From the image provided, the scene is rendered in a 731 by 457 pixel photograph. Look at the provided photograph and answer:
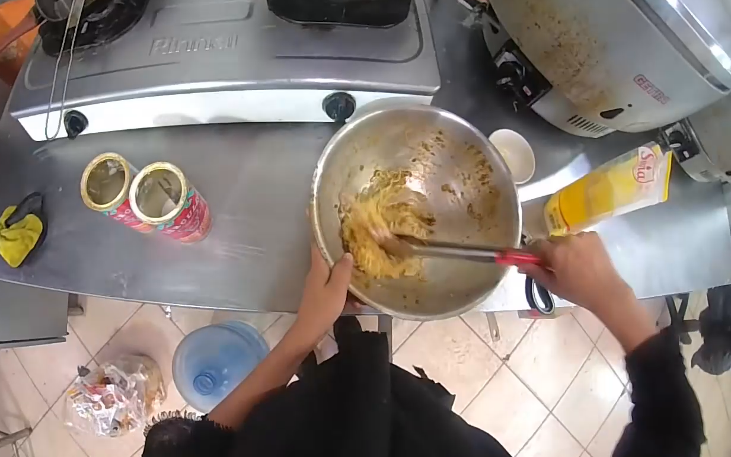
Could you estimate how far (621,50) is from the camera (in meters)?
0.33

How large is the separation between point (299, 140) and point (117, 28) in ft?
1.16

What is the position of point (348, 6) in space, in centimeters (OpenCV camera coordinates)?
(-1.9, -31.9, 45.5)

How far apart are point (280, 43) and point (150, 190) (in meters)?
0.26

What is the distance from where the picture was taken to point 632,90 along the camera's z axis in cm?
37.0

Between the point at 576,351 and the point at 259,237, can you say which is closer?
the point at 259,237

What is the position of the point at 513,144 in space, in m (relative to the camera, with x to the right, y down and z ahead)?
(0.250, -0.139, 0.564)

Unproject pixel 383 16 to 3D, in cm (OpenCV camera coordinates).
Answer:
(3.1, -30.8, 46.5)

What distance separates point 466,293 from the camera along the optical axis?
0.45 metres

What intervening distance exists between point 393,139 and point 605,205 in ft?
1.15

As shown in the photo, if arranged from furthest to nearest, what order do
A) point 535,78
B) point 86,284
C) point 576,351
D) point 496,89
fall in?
point 576,351
point 496,89
point 535,78
point 86,284

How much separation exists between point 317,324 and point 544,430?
144.7 centimetres

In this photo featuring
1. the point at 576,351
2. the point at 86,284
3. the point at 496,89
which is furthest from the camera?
the point at 576,351

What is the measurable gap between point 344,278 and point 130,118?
411 millimetres

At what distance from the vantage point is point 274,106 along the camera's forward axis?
19.15 inches

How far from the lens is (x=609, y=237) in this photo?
66.3cm

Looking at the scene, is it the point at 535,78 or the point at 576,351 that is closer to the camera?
the point at 535,78

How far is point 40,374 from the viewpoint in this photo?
959 millimetres

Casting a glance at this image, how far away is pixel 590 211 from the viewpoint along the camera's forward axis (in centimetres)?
50.6

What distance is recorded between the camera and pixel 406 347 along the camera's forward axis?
1.33m

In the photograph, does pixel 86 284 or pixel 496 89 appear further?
pixel 496 89

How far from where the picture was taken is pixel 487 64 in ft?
2.11

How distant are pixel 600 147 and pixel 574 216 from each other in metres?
0.24
